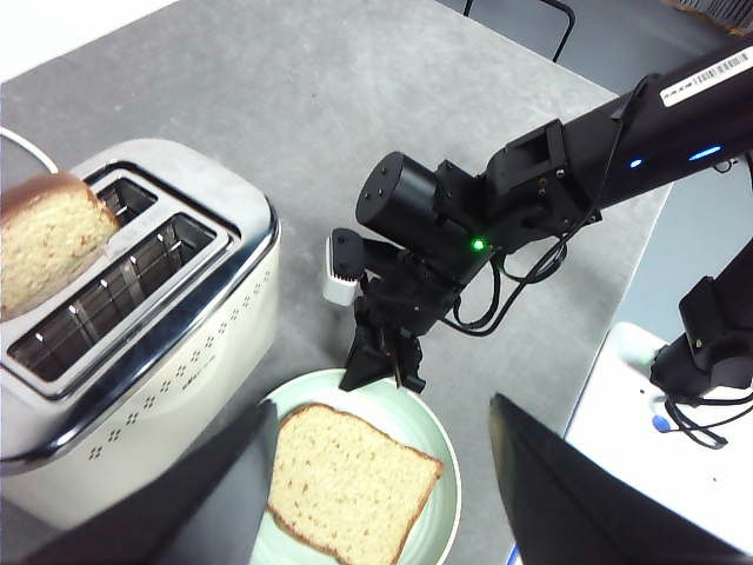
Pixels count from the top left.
If the camera panned left, would the toaster's distance from the centre of the view grow?
(A) no
(B) yes
=> (A)
The toaster sits toward which compass direction, west or east, if this photo was taken with the camera level and looking south?
(A) west
(B) east
=> (B)
